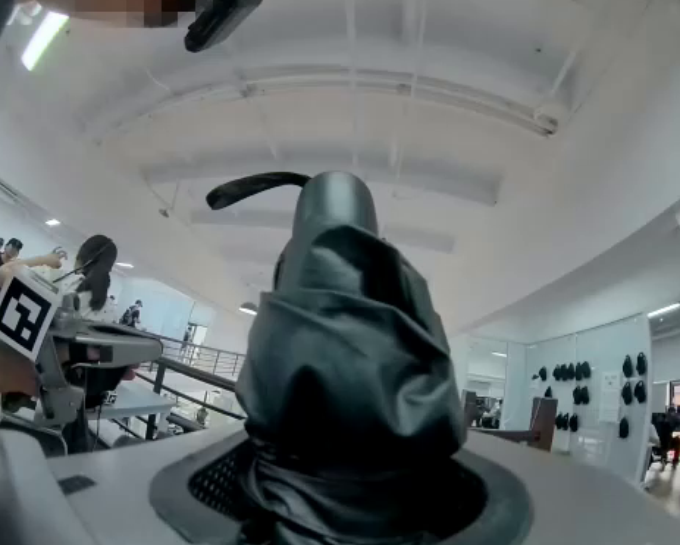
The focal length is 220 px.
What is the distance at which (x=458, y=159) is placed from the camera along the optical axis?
2.211 m

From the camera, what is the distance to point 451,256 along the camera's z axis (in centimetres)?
376.3

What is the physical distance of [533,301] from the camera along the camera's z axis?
1679mm

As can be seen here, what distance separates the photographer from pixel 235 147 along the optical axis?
257.2 centimetres

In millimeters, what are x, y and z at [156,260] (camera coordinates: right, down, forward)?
(-4305, -404, 4422)

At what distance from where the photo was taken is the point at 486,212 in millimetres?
2638

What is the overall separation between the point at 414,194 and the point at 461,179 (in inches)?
23.60

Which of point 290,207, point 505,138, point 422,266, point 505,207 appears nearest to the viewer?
point 505,138

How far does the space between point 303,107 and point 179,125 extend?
5.120 ft

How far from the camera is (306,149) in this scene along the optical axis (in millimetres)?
2531

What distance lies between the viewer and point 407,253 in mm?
4261

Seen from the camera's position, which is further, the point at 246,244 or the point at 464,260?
the point at 246,244

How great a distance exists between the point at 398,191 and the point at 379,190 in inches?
10.79

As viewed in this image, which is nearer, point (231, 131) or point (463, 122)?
point (463, 122)

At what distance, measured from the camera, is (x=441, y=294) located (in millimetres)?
4007

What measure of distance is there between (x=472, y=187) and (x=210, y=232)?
4866 millimetres

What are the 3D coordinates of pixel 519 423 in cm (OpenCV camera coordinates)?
(323.0, 257.3, 273.6)

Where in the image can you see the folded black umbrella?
(342, 397)
